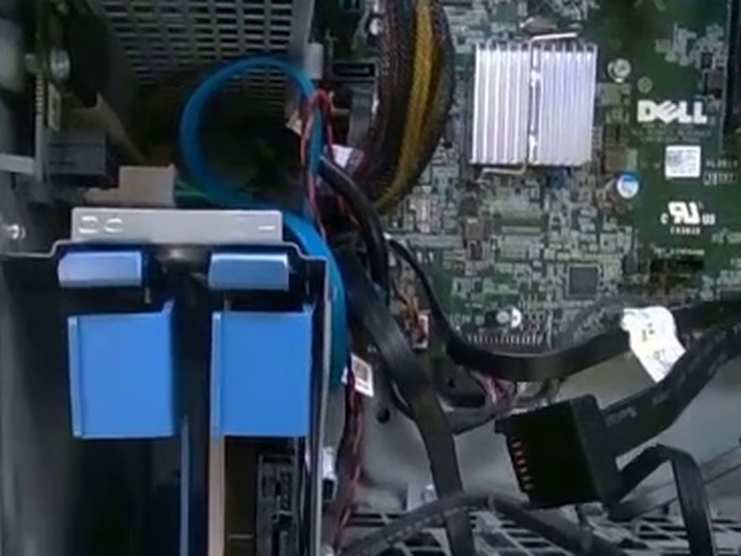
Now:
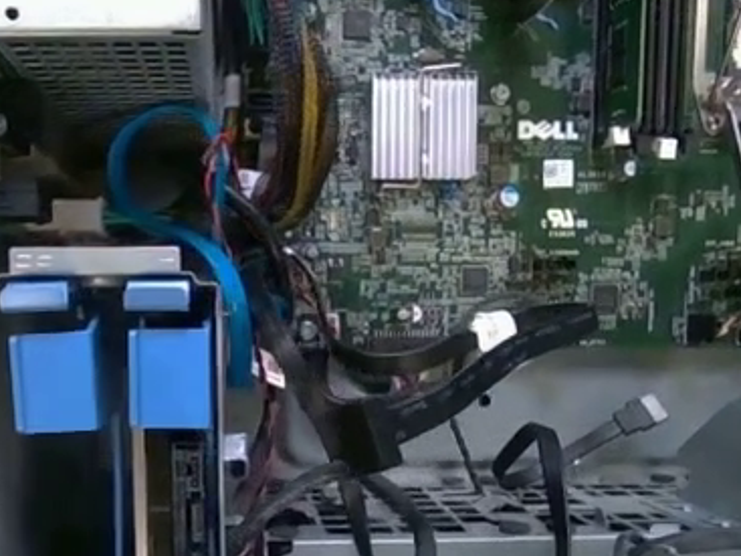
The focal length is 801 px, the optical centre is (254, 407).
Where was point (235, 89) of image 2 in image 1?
[317, 61]
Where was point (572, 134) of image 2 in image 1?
[700, 117]
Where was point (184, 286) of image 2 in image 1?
[284, 259]
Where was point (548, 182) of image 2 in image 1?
[671, 172]
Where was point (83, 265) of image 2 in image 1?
[161, 232]
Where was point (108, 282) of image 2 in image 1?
[188, 255]
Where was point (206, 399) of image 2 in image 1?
[305, 399]
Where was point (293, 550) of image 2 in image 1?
out of view
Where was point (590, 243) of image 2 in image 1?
[718, 242]
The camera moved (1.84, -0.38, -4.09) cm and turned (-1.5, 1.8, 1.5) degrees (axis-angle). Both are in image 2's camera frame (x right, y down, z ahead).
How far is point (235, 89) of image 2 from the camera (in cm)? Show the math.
Same point in image 1: (317, 61)
Lens distortion: small
Without the rotation = (317, 61) rotated by (1.5, -1.8, -1.5) degrees = (283, 35)
Disparity in y = 35 - 89 = -54 px
Pixels from centre = 35 - 407 = -372 px
Depth = (focal length * move down - pixels from centre * move ahead) / disparity = (801 * (-0.38) - (-372) * (-4.09)) / (-54) = (-304.38 - 1521.48) / (-54) = -1825.86 / (-54) = 33.8 cm
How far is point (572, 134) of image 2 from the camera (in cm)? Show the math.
Same point in image 1: (700, 117)
Lens distortion: small
Without the rotation = (700, 117) rotated by (1.5, -1.8, -1.5) degrees = (664, 87)
Disparity in x = 664 - 572 = 92 px
Pixels from centre = 664 - 254 = 410 px
Depth = (focal length * move right - pixels from centre * move ahead) / disparity = (801 * 1.84 - 410 * (-4.09)) / 92 = (1473.84 - (-1676.9)) / 92 = 3150.74 / 92 = 34.2 cm
